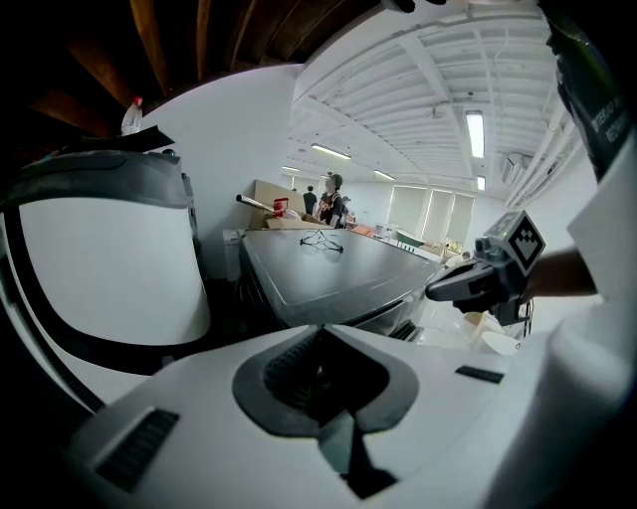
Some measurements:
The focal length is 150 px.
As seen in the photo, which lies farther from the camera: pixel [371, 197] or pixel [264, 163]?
pixel [371, 197]

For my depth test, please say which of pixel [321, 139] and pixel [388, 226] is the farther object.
pixel [388, 226]

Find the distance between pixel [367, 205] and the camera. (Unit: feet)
21.1

